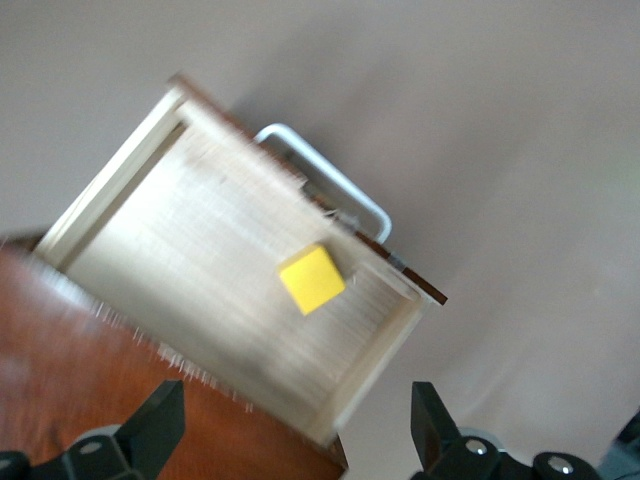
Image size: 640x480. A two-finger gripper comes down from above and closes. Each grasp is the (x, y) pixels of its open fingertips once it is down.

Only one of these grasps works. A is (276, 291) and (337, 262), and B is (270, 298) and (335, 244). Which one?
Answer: A

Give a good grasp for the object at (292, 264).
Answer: [[279, 296], [334, 256]]

